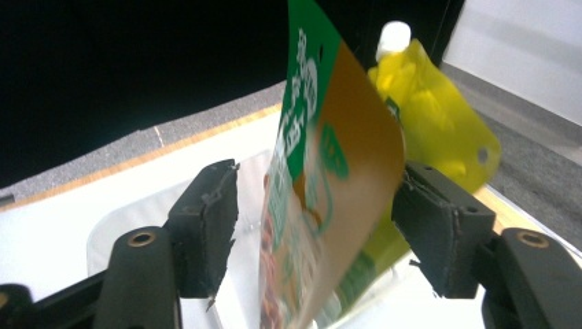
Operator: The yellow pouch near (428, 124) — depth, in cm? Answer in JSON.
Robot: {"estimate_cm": 13.9}
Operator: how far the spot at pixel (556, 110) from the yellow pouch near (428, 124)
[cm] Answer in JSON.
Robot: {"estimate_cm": 163.2}
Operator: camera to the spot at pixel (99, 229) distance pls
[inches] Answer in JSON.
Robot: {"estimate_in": 8.7}
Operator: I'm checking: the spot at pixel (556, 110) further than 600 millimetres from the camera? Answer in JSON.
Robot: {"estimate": true}
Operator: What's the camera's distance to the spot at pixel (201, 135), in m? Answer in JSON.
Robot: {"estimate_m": 0.458}
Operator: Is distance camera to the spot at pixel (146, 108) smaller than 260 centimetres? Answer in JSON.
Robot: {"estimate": true}
